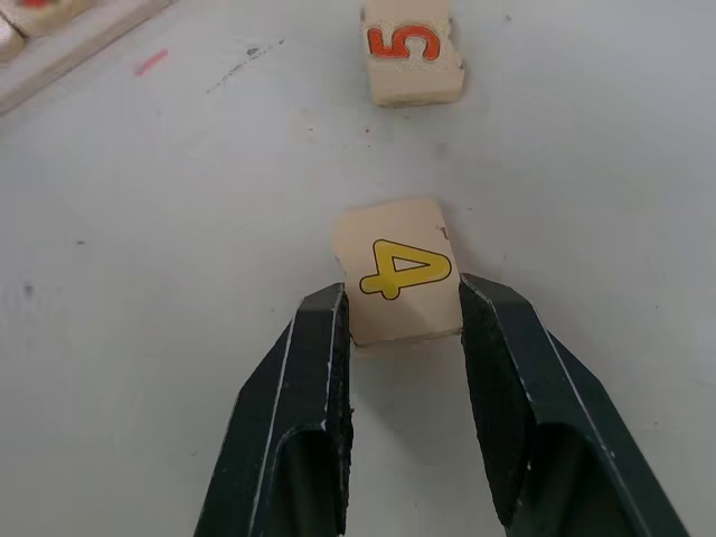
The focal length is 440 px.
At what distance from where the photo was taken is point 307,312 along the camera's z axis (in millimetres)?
82

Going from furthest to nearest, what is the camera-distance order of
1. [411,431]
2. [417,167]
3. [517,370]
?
[417,167], [411,431], [517,370]

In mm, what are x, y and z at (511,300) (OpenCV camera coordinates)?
(28, 6, 80)

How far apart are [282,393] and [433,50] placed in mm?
108

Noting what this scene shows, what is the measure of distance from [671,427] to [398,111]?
106mm

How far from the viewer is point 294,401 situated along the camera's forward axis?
2.46 inches

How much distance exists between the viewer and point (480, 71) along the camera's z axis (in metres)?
0.130

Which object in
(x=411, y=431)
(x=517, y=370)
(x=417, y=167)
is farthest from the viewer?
(x=417, y=167)

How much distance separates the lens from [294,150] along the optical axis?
0.124 m

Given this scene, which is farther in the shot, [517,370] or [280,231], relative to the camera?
[280,231]

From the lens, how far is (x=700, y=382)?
0.102 meters

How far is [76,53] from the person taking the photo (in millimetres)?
130

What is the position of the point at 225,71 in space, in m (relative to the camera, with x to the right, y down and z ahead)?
(-0.040, -0.059, 0.132)

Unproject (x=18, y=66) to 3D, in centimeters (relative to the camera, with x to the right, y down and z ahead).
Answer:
(-10.0, -6.0, 12.9)

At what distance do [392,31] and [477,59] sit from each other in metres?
0.027

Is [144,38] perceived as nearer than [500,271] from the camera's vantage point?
No

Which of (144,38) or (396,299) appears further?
(144,38)

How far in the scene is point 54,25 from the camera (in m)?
0.133

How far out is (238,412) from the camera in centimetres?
6.2

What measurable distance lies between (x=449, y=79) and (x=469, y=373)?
8.3cm

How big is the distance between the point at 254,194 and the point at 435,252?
52mm

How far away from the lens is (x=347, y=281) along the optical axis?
0.101m
